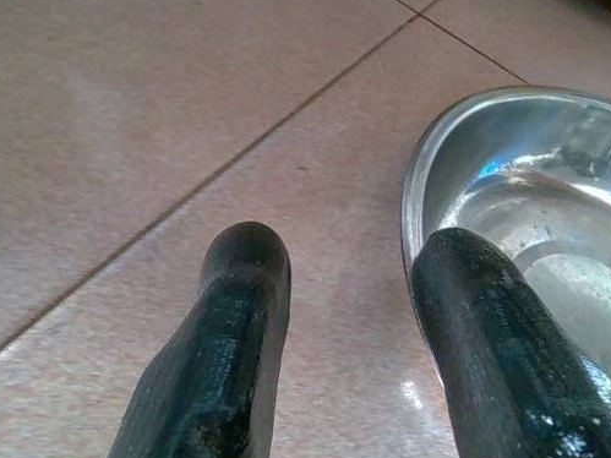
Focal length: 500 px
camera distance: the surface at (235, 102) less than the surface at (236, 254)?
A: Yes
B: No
B
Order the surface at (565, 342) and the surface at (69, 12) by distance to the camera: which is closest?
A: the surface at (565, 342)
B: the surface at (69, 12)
A
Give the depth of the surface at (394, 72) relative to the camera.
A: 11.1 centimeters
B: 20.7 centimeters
B
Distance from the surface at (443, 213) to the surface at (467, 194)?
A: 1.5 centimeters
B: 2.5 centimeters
A
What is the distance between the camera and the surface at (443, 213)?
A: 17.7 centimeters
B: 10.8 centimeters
A
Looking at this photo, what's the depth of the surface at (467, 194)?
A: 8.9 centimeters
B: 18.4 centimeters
B
